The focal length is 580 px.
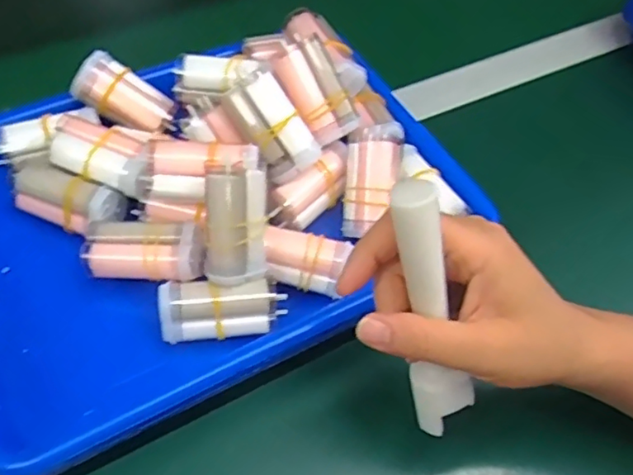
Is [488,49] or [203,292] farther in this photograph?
[488,49]

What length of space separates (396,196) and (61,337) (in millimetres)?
241

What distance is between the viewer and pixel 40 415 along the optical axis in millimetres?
313

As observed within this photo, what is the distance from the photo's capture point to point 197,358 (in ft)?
1.11

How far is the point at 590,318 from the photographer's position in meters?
0.27

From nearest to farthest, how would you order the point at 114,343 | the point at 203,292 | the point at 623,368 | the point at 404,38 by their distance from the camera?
the point at 623,368 < the point at 203,292 < the point at 114,343 < the point at 404,38

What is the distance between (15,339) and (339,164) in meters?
0.23

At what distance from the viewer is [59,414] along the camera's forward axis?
0.32 metres

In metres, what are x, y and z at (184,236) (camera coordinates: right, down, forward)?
(-0.076, 0.000, 0.337)

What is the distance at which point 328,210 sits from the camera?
1.303 feet

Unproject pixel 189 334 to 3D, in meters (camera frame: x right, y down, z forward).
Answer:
(-0.072, 0.055, 0.329)

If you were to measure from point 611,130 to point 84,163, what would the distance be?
43.7cm

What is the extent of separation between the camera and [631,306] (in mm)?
568

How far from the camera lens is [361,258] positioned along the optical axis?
25.4 centimetres

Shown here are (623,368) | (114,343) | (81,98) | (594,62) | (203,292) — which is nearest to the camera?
(623,368)

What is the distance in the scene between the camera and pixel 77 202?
36.4 centimetres

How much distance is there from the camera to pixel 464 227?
0.816 feet

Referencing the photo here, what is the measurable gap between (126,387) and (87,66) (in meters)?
0.21

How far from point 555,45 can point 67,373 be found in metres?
0.50

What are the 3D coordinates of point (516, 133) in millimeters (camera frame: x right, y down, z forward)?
(185, -96, 549)

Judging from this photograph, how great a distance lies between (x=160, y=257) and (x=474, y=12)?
0.99 meters
